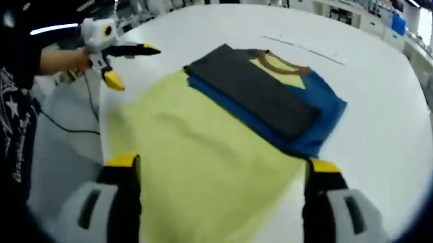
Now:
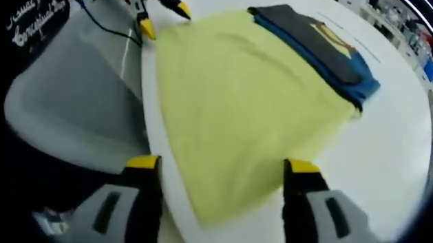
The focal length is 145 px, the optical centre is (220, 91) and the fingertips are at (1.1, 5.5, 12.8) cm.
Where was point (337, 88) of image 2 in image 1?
[282, 148]
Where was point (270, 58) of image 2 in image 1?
[204, 138]
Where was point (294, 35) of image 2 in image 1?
[228, 92]
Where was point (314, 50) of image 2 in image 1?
[253, 104]
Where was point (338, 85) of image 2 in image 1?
[283, 144]
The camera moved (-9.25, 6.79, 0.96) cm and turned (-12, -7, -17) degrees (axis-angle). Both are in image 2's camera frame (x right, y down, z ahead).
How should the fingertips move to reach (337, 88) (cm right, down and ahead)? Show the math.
Match in image 1: (282, 148)
Lens distortion: too large to triangulate
Estimated depth ≈ 16.9 cm
Right of the camera ≈ 17.9 cm
Down from the camera ≈ -0.4 cm
Offset = (right, down, depth) − fingertips = (17.9, -0.4, 16.9) − (1.1, 5.5, 12.8) = (16.8, -5.9, 4.1) cm
Between the fingers? no
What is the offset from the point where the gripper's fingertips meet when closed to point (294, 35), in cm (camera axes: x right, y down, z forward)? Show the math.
Match in image 1: (228, 92)
Lens distortion: too large to triangulate
Estimated depth ≈ 24.3 cm
Right of the camera ≈ 14.4 cm
Down from the camera ≈ -10.9 cm
Offset = (right, down, depth) − fingertips = (14.4, -10.9, 24.3) − (1.1, 5.5, 12.8) = (13.3, -16.4, 11.5) cm
Between the fingers? no
